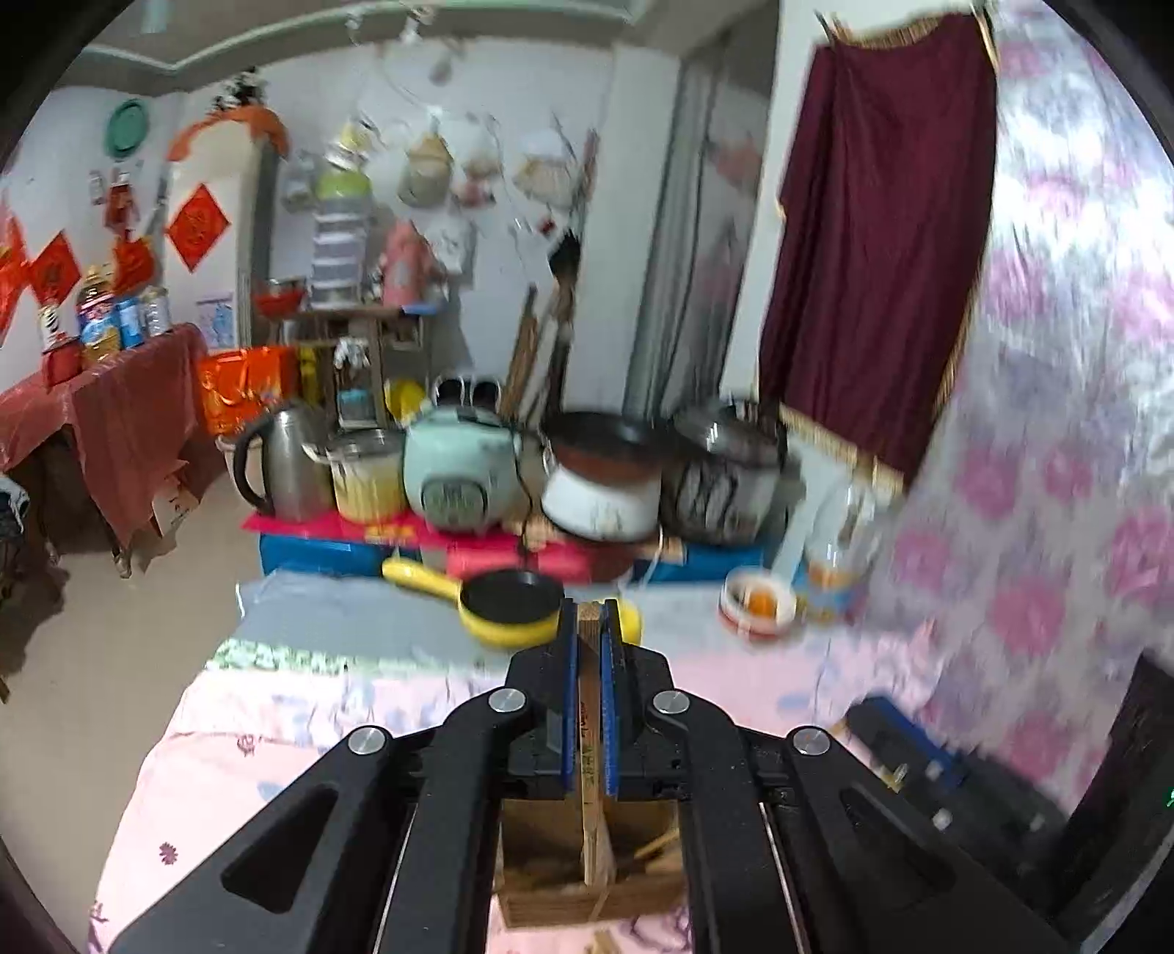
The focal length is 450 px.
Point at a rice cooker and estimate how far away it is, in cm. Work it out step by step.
Location: (462, 485)
Edge pixels: (459, 406), (465, 532)
Apparent span = sqrt((465 - 459)**2 + (532 - 406)**2) = 126 px
Real span ~ 22.4 cm
Depth = focal length * real span / apparent span = 450 * 22.4 / 126 = 80.0 cm
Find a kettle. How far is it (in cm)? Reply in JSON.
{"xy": [299, 492], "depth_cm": 74.2}
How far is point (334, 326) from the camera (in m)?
1.617
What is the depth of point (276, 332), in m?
1.574
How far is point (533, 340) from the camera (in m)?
2.114
